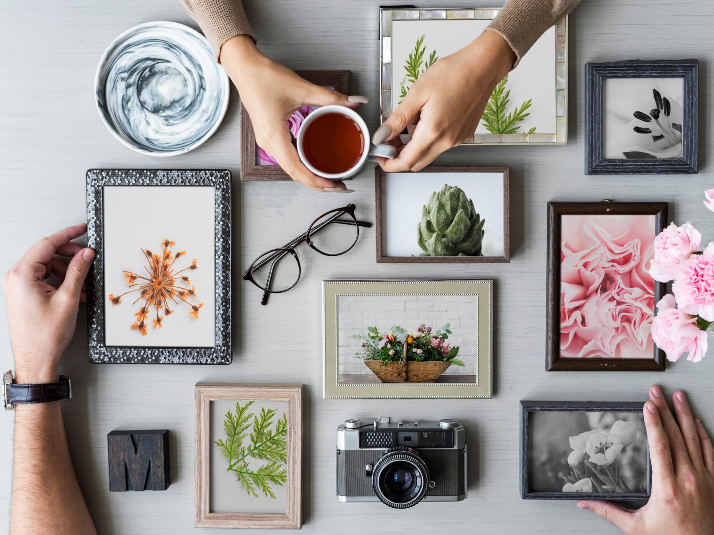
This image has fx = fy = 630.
Q: Which one's longer overall, the pink carnation photograph at column 607, row 287 or the eyeglasses?
A: The pink carnation photograph.
Q: Teleop here, how wide is the cup of tea so I can set the jaws? Answer in cm.
A: 7 centimeters.
Q: real length of the fern photograph in frame at column 511, row 97? Answer in cm.
A: 22 centimeters.
